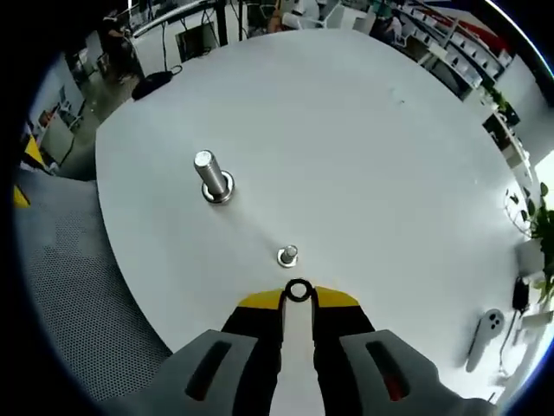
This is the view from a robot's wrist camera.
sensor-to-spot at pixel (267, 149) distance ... 225 mm
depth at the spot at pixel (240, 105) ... 254 mm
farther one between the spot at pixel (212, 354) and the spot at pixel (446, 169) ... The spot at pixel (446, 169)
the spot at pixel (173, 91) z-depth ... 267 mm
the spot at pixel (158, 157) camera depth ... 208 mm
